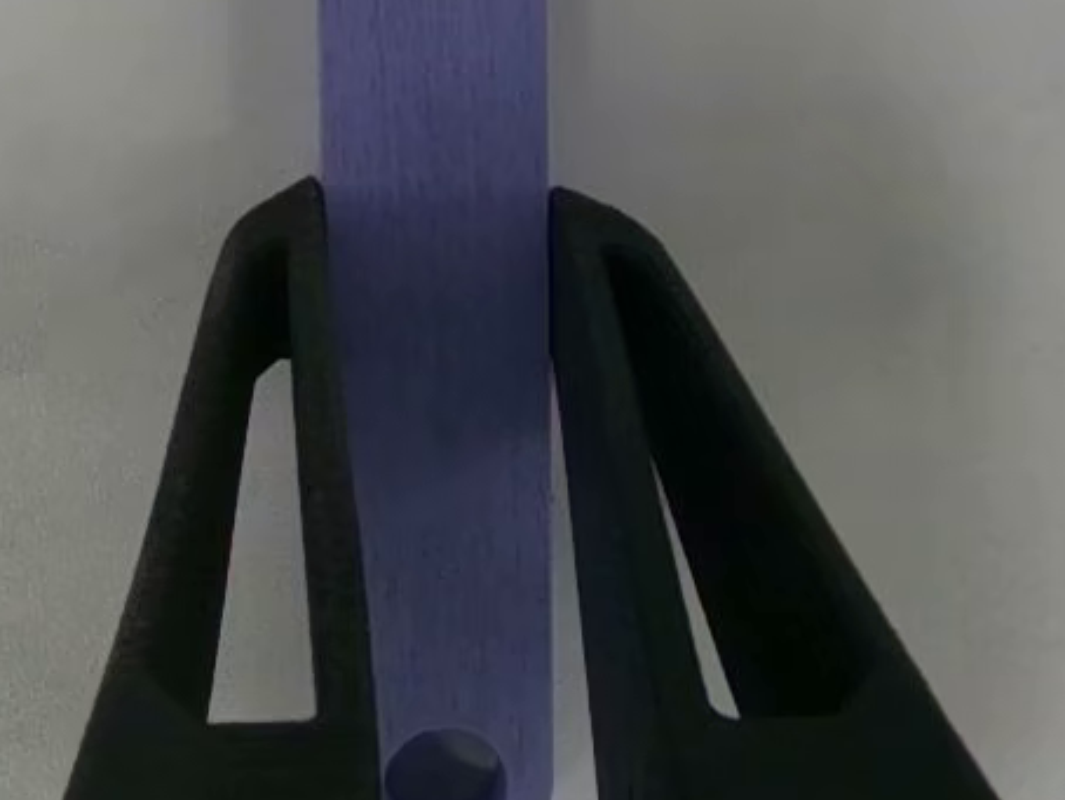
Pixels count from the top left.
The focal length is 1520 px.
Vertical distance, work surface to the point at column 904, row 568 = 0 mm
